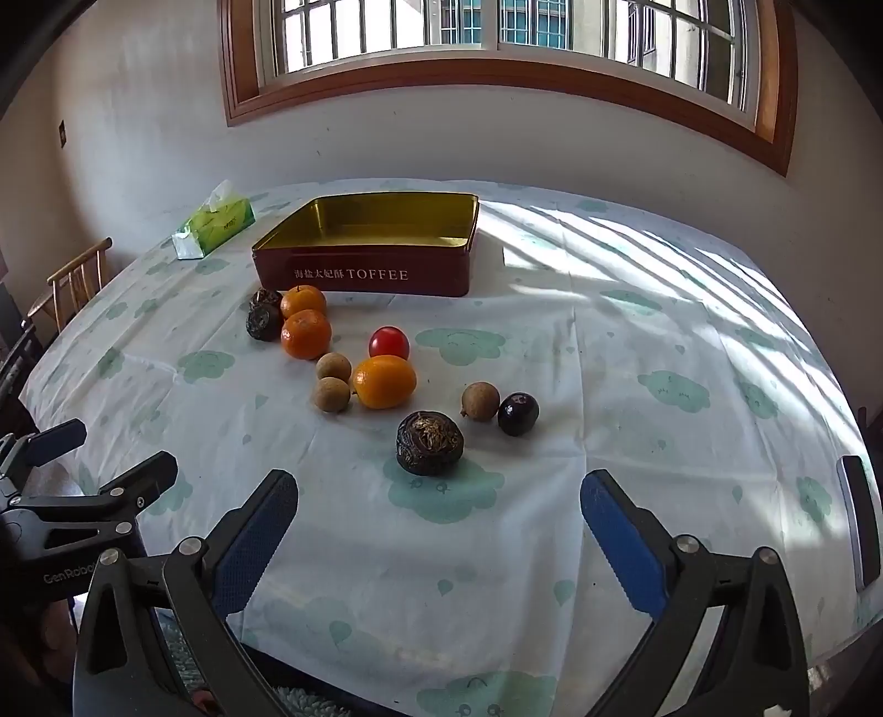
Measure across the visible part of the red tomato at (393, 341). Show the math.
True span: about 2.8 cm
Endpoints: (370, 340), (409, 343)
Span in pixels = sqrt((409 - 370)^2 + (343 - 340)^2) = 39 px
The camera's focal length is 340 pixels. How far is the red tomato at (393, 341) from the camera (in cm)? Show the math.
Depth = focal length * true span / span in pixels = 340 * 2.8 / 39 = 24.4 cm
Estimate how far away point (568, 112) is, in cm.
53.1
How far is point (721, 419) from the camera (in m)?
0.207
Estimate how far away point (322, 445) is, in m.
0.206
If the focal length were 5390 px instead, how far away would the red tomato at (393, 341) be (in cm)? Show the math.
Depth = focal length * true span / span in pixels = 5390 * 2.8 / 39 = 387.0 cm
